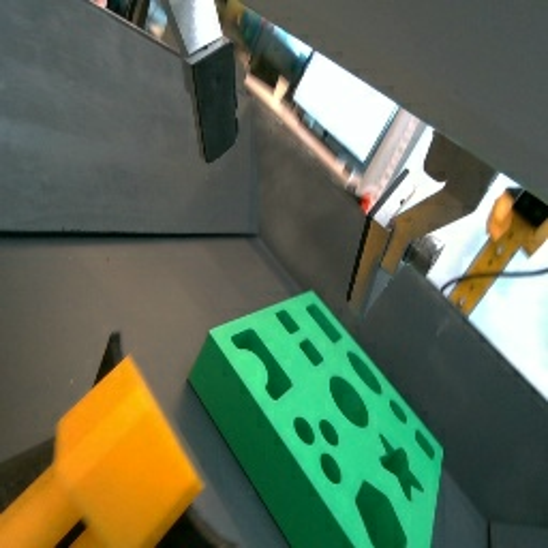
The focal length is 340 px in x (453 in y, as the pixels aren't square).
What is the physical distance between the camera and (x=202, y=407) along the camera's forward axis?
31.3cm

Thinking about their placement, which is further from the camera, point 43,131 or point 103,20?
point 103,20

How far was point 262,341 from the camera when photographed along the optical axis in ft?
1.129

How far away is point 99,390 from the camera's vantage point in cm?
16.6

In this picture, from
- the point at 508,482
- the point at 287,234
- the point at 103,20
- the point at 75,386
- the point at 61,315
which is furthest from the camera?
the point at 287,234

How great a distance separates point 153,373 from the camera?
30.6 cm

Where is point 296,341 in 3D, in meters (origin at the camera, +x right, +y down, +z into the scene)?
(0.033, 0.058, 0.381)

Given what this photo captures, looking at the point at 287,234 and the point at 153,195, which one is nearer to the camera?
the point at 153,195

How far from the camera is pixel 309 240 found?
0.606 m

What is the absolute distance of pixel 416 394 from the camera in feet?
1.701

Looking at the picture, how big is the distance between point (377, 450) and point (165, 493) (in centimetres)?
25.1

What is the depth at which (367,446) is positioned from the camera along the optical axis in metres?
0.331

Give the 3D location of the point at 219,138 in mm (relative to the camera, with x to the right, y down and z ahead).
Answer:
(-23, -49, 159)

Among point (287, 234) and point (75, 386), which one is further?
point (287, 234)

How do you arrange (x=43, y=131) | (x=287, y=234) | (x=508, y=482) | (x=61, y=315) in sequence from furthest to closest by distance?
(x=287, y=234) > (x=508, y=482) > (x=43, y=131) > (x=61, y=315)

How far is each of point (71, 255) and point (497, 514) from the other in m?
0.598

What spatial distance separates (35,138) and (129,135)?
0.111 meters

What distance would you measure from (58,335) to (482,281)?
0.579 meters

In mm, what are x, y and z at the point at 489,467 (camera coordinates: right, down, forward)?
(314, 207, 470)

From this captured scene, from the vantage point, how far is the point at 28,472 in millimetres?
199

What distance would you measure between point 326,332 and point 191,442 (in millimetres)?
241

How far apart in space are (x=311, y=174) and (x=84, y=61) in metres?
0.377

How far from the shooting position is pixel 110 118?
39.9 centimetres
